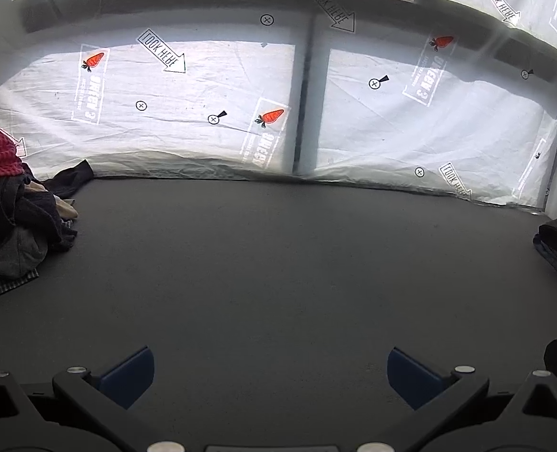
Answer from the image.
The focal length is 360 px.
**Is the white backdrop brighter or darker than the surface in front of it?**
brighter

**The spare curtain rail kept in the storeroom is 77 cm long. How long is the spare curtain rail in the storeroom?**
77 cm

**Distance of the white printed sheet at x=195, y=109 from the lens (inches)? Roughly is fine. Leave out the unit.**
33

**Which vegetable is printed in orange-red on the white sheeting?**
a carrot

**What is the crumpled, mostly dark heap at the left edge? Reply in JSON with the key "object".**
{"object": "pile of clothes"}

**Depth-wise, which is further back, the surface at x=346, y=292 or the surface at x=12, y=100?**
surface at x=12, y=100

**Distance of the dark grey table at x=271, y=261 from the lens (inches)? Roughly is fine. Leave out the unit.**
24

